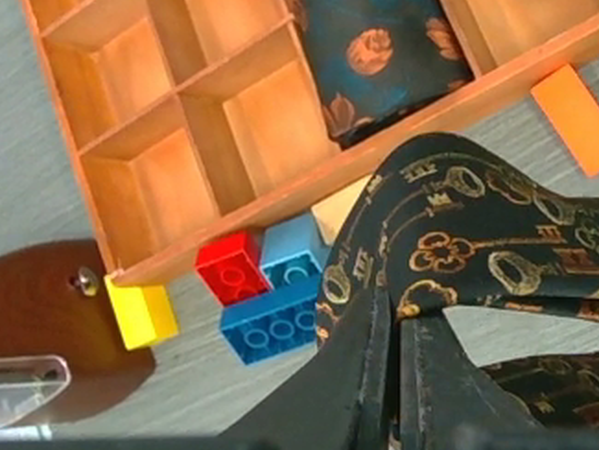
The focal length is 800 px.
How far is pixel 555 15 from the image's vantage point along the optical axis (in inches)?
16.06

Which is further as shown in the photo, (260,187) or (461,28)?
(260,187)

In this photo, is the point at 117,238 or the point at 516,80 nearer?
the point at 516,80

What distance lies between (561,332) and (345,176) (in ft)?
0.473

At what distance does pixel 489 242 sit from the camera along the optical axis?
0.471ft

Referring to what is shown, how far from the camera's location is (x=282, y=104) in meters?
0.493

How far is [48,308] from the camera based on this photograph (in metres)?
0.506

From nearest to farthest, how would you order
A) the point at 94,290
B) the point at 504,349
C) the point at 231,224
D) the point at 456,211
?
the point at 456,211 → the point at 504,349 → the point at 231,224 → the point at 94,290

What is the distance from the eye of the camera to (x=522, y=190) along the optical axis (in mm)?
158

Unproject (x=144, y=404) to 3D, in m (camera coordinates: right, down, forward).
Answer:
(-0.100, 0.119, 0.551)

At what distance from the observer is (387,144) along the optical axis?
0.417 metres

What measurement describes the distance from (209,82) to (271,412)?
0.407 meters

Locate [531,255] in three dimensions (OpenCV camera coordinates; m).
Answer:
(0.043, 0.006, 0.144)

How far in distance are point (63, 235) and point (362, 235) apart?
0.465 m

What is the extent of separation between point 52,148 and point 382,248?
490 millimetres

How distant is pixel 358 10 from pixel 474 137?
10.4cm

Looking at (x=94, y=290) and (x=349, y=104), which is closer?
(x=349, y=104)

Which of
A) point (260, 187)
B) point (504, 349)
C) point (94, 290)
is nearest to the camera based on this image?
point (504, 349)

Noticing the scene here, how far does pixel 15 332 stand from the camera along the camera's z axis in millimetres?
482

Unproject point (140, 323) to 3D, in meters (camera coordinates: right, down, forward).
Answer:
(-0.097, 0.062, 0.521)

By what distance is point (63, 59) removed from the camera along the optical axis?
542mm

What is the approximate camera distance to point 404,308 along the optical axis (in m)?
0.126

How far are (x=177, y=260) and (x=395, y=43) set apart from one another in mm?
195
